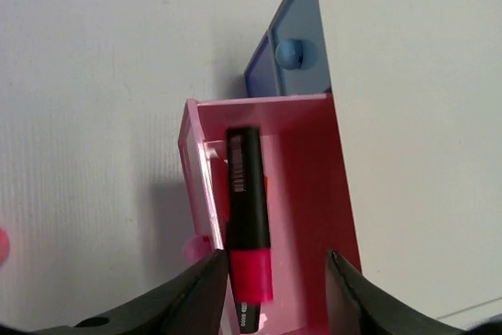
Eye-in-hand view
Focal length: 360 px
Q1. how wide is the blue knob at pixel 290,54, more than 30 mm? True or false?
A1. false

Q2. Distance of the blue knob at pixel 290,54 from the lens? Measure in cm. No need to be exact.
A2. roughly 23 cm

